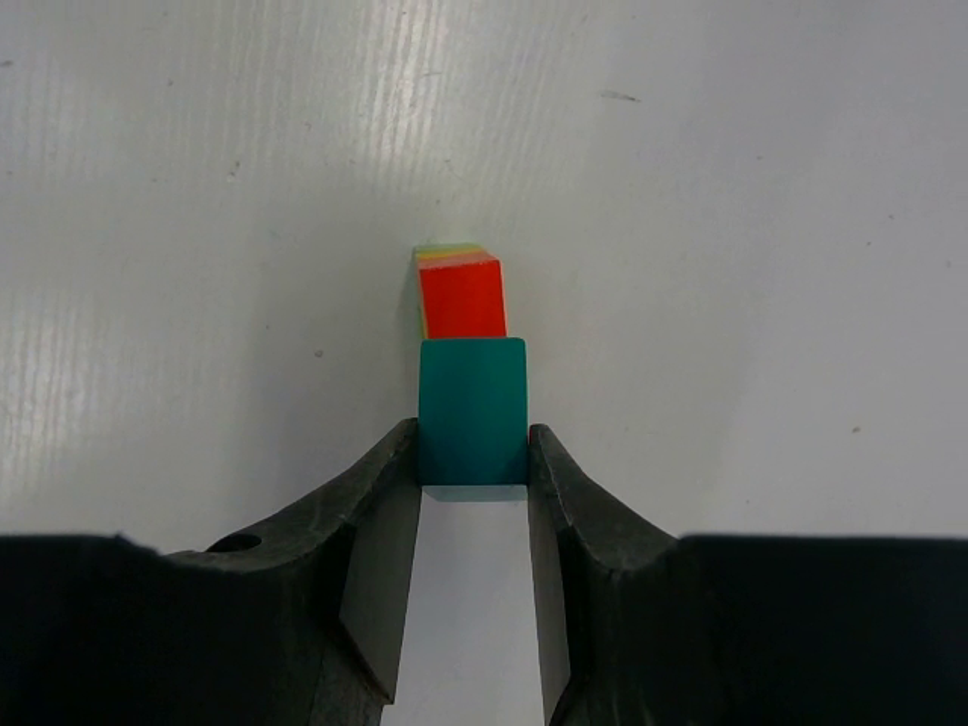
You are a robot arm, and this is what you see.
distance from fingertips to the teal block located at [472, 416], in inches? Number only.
0.4
